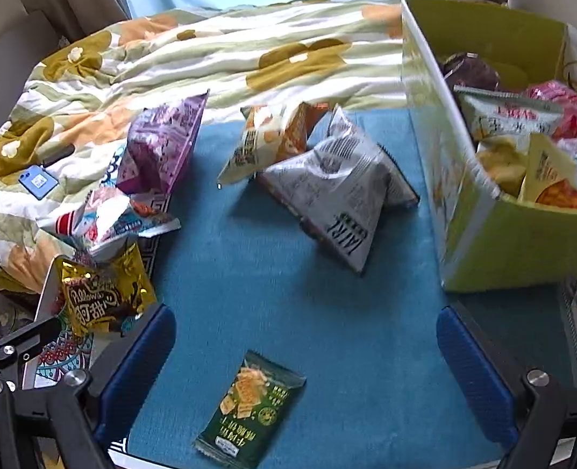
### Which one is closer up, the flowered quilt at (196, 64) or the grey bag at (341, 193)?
The grey bag

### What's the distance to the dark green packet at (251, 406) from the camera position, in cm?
22 centimetres

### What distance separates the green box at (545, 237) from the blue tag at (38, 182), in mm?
994 millimetres

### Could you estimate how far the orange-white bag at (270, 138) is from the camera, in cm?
29 centimetres

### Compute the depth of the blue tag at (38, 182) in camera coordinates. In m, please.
0.69 metres

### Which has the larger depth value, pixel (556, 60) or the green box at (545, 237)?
Pixel (556, 60)

